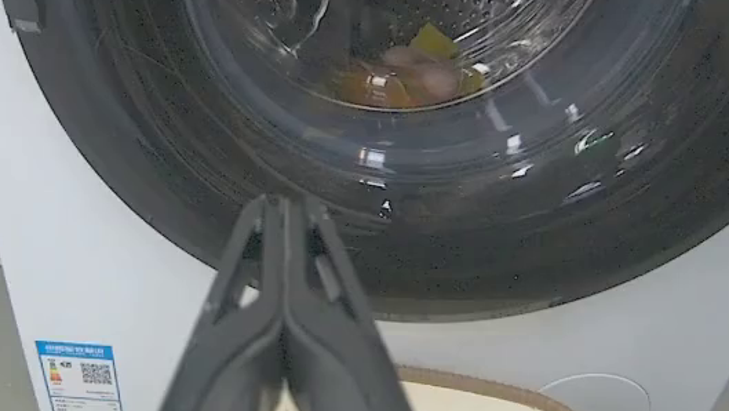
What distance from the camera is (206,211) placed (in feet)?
1.481

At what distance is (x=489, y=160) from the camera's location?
481mm

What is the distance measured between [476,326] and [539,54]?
22.6 cm

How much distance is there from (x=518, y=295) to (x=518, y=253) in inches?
1.44

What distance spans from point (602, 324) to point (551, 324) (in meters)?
0.041

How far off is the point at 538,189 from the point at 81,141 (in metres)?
0.300

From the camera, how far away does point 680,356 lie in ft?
1.940

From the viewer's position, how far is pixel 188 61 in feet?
1.383

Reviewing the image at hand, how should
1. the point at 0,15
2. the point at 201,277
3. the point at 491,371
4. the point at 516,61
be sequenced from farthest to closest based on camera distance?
the point at 491,371
the point at 201,277
the point at 516,61
the point at 0,15

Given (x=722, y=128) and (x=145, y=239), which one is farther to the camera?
(x=145, y=239)

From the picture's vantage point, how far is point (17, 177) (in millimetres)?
470

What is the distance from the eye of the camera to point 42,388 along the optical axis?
60.4 centimetres

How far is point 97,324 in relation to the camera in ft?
1.828

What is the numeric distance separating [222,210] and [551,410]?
0.310 meters

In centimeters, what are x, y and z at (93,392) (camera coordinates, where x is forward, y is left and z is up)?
(60.4, 24.9, -17.2)

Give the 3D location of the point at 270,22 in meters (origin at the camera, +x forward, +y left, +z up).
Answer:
(0.449, 0.064, 0.124)

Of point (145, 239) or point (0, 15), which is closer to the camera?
point (0, 15)

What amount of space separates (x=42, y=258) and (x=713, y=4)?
1.623 feet

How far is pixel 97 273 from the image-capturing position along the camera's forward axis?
1.723 feet

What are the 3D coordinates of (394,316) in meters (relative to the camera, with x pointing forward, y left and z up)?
(0.501, -0.021, -0.081)

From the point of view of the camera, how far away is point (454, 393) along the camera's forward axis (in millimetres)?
577

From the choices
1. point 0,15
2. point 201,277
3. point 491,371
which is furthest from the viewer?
point 491,371
